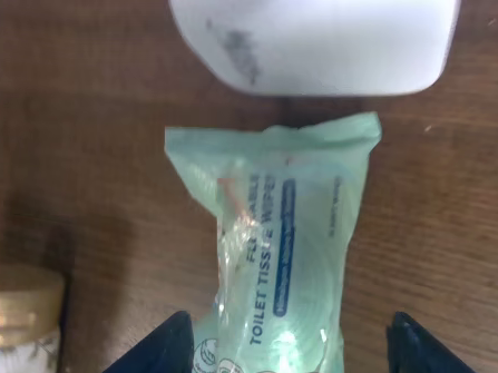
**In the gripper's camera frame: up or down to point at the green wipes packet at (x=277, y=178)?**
Up.

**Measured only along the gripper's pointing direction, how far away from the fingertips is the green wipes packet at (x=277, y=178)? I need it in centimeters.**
4.4 centimetres.

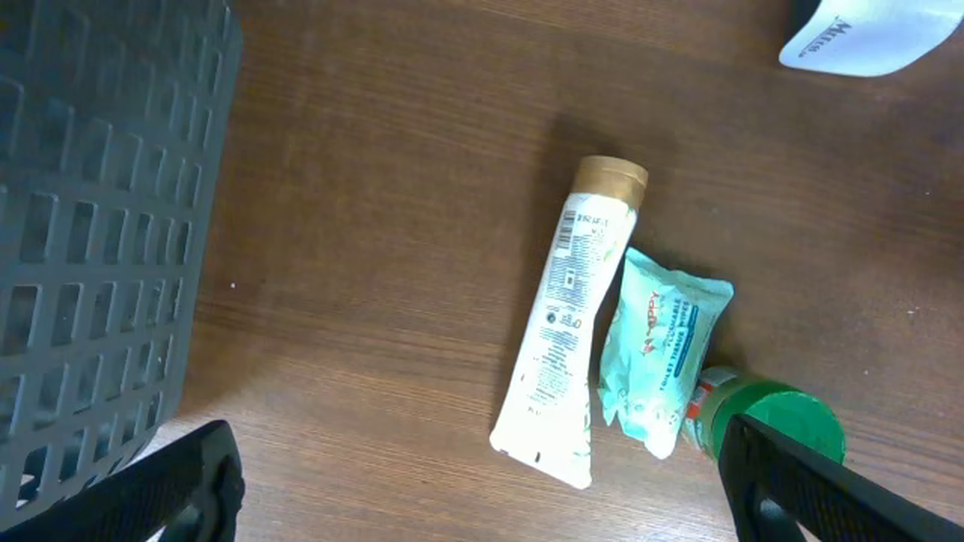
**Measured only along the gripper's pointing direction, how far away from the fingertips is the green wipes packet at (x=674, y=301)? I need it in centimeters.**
20.9 centimetres.

